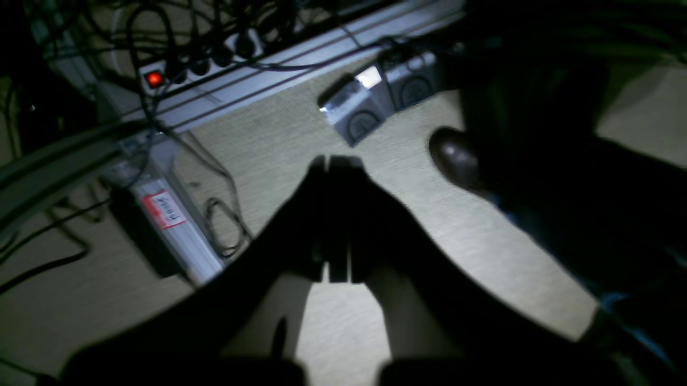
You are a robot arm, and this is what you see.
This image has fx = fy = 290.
<question>The spot at (397, 132) is it farther from camera than the spot at (457, 202)? Write 1 for yes and 0 for no.</question>
<answer>0</answer>
<question>how far apart the spot at (280, 122) and the dark shoe @ (453, 157)
No need to be exact.</question>
<answer>approximately 0.38 m</answer>
<question>Where along the depth axis is the dark shoe @ (453, 157), counting from the camera? No need to be exact.</question>
<answer>approximately 0.64 m</answer>
<question>The spot at (278, 126): more than 0.3 m from the lens or not? Write 1 for yes and 0 for no.</question>
<answer>1</answer>
